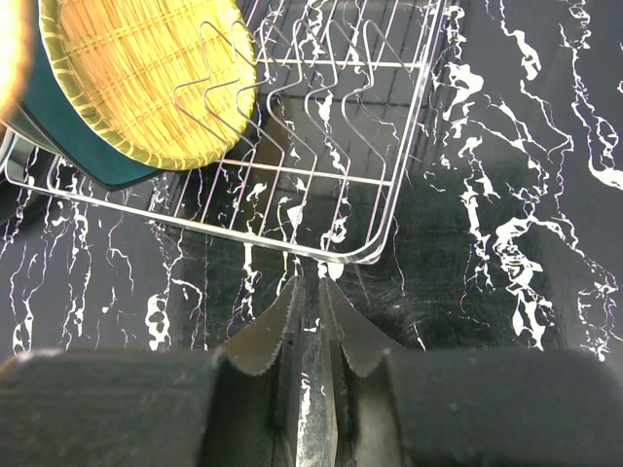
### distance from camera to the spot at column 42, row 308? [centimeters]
Roughly 39.4 centimeters from the viewpoint.

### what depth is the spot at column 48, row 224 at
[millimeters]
Close to 428 millimeters.

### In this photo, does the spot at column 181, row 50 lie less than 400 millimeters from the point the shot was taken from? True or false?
True

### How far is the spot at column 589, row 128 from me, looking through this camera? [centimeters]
That's 28.7 centimeters.

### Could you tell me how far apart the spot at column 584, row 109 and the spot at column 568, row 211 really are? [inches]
Around 3.4 inches.

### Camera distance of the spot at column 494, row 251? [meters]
Looks like 0.282 meters.

